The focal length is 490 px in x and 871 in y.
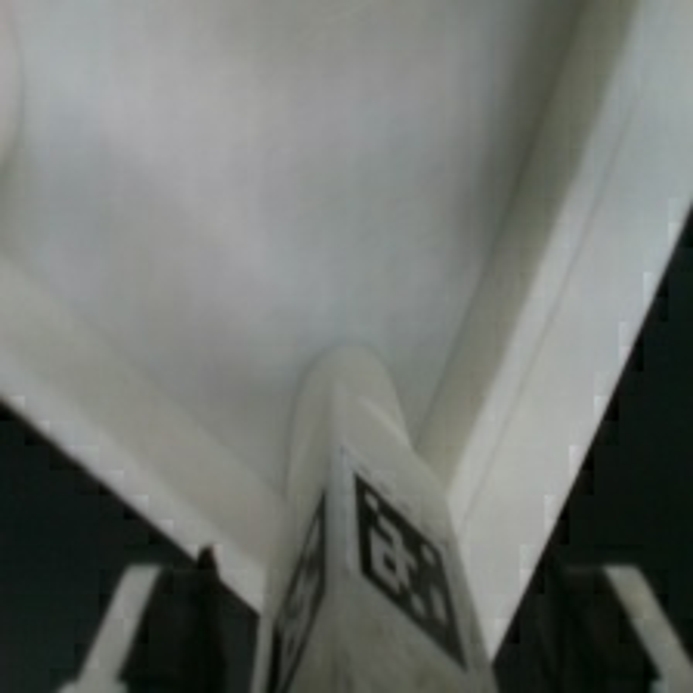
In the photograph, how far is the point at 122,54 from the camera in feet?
0.407

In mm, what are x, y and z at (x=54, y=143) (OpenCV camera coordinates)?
(-77, -29, 126)

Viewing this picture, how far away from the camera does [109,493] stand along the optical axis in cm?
14.5

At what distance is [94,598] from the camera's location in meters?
0.150

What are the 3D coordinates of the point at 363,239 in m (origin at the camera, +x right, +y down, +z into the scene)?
(0.003, -0.016, 0.137)

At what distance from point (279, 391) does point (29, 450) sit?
72mm

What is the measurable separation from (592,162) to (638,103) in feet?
0.039

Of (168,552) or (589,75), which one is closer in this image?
(589,75)

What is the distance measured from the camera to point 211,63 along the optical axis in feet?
0.414

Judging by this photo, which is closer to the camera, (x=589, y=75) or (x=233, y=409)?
(x=589, y=75)

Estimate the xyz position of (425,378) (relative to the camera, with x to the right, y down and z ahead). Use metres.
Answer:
(0.022, 0.006, 0.145)

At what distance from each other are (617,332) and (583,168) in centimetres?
2.4

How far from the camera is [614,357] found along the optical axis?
0.391ft

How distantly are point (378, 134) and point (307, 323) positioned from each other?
0.117ft

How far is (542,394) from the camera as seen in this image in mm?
120

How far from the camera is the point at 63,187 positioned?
12.8 cm

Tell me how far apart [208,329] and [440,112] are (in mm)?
73

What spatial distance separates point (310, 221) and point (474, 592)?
0.233ft

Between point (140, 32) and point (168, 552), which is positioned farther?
point (168, 552)

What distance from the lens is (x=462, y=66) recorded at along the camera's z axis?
0.132 metres

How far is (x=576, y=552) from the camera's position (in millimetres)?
160
